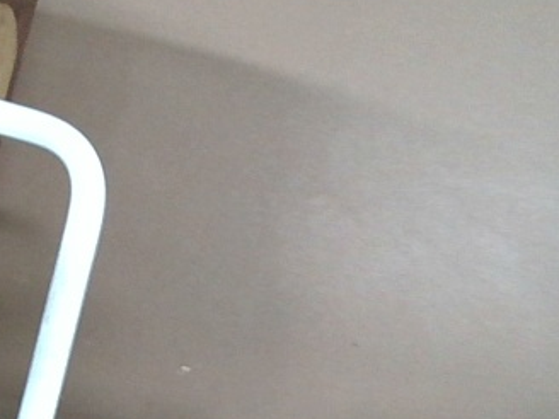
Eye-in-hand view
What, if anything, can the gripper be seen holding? Nothing is visibly held
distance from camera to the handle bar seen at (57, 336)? approx. 0.131 metres
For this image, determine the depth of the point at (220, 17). approx. 0.296 metres
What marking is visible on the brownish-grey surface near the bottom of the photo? A small pale speck
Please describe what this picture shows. The picture shows a mostly bare, brownish-grey surface with a soft shadow across it, a curved white bar at the left, and part of a tan object in the upper left corner.
